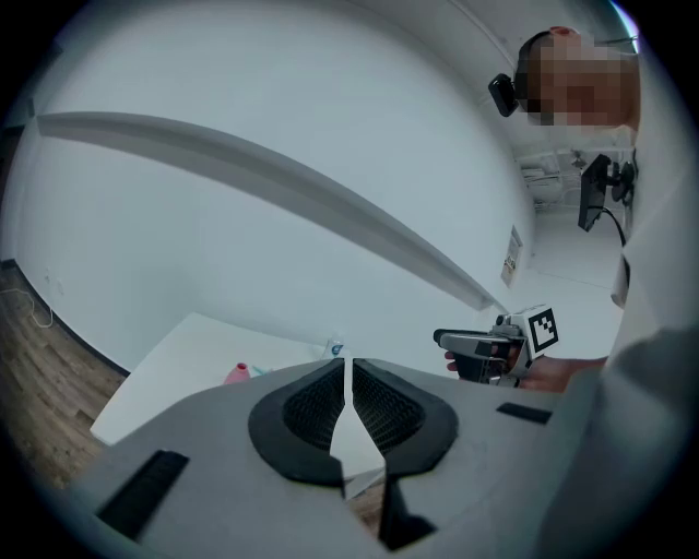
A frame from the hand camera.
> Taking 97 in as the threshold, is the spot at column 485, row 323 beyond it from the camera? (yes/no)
no
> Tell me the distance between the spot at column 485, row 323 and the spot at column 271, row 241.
about 197.7 cm
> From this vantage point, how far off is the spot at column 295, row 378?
about 8.2 cm
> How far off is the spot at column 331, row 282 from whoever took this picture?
about 82.3 cm
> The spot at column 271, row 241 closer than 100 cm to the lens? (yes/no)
yes
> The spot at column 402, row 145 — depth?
about 65.6 cm
